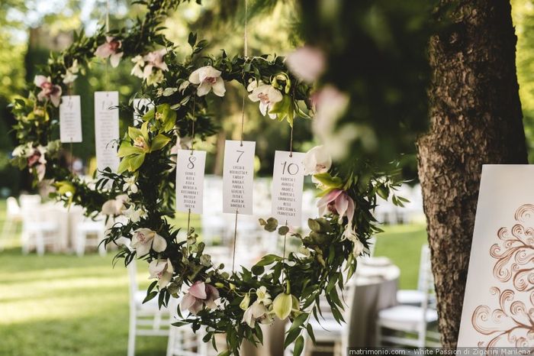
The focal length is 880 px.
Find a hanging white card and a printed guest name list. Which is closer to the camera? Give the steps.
Hanging white card: at (106, 129), depth ≈ 267.6 cm
Printed guest name list: at (287, 187), depth ≈ 209.8 cm
Depths: 209.8 < 267.6
Closer to the camera: printed guest name list
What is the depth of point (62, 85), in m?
2.854
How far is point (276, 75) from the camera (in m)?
2.057
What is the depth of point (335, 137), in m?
1.358
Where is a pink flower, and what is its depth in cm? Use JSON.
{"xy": [199, 297], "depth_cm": 208.2}
